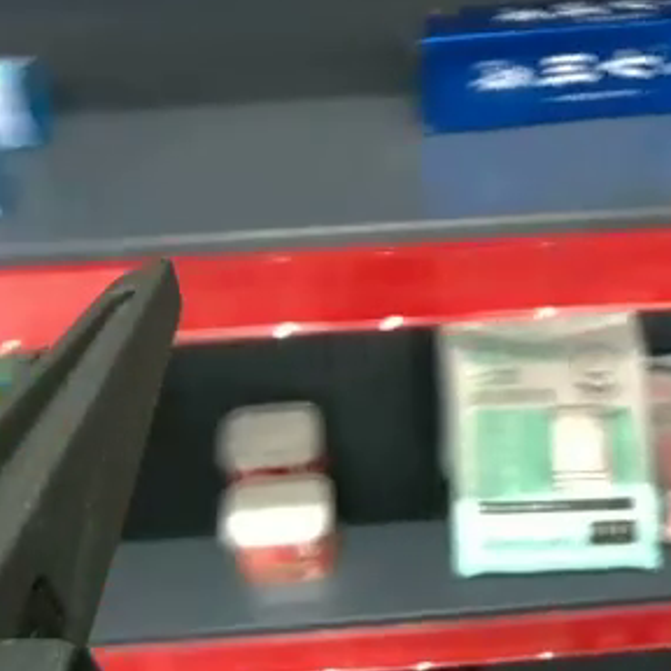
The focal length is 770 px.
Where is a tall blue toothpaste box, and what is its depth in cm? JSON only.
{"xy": [574, 59], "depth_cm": 39.0}
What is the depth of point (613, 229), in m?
0.329
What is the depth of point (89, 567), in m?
0.097
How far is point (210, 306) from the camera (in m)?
0.329
